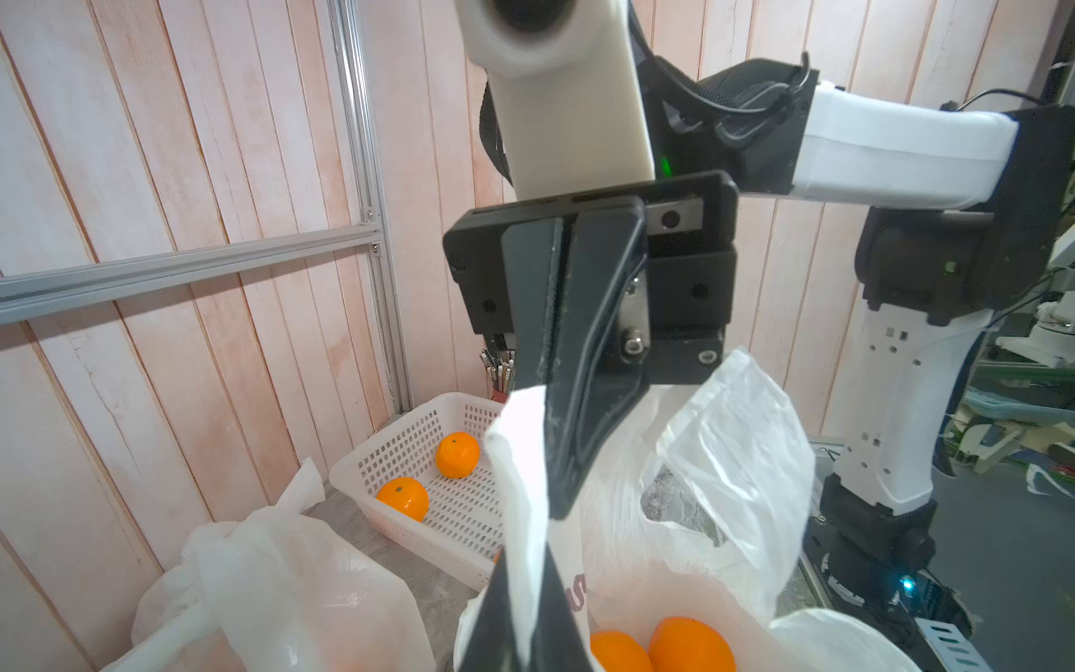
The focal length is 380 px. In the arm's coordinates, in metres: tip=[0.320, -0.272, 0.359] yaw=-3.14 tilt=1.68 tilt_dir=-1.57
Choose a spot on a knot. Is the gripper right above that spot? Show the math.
Knot: at (196, 595)
Spot straight below the gripper: (528, 556)
Offset right in the picture ≈ -0.257 m
Offset up in the picture ≈ 0.125 m (as if seen from straight overhead; perspective puts the point's pixel below the landing spot)
Picture right, in the arm's axes = (cos(yaw), sin(yaw)) = (cos(-3.14), sin(-3.14)) = (-1.000, -0.002)
Picture up, in the arm's axes = (-sin(yaw), cos(yaw)) = (0.002, -1.000)
Move = offset right * picture right + offset up * picture up = -0.257 * (-1.000, -0.002) + 0.125 * (0.002, -1.000) = (0.257, -0.124) m
Goal = tip + move = (0.320, -0.272) + (0.257, -0.124) = (0.577, -0.396) m
Distance to move = sqrt(0.257^2 + (-0.124)^2) = 0.285 m
Lined up (within 0.02 m)? 0.285 >= 0.02, so no
